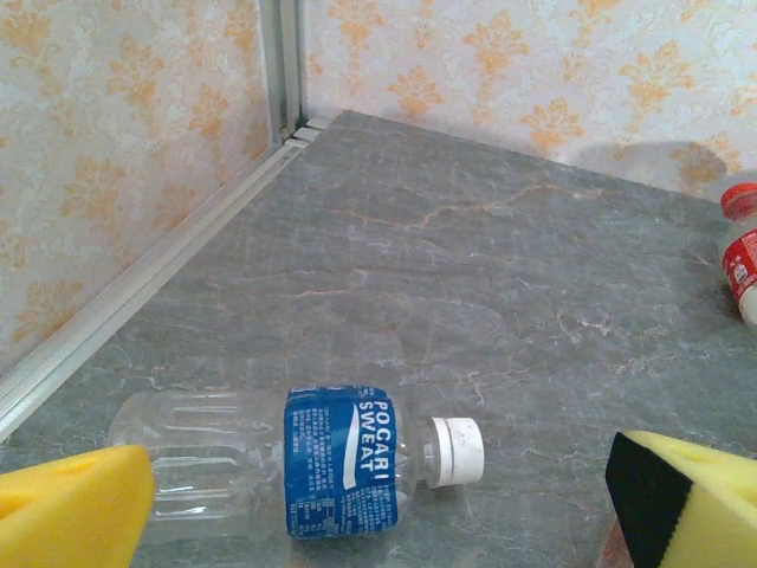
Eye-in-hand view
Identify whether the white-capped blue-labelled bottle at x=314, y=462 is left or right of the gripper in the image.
The white-capped blue-labelled bottle at x=314, y=462? left.
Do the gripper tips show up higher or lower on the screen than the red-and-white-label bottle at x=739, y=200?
In the shot, the gripper tips appear lower than the red-and-white-label bottle at x=739, y=200.
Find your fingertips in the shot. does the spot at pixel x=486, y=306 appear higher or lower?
The spot at pixel x=486, y=306 is higher in the shot.
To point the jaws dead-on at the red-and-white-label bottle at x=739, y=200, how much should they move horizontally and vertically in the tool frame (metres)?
Move the gripper 0.297 m to the right and 0.031 m down.
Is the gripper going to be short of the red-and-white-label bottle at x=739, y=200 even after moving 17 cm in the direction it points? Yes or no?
yes
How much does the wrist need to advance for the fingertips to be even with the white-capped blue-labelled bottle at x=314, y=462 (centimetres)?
Close to 6.8 cm.
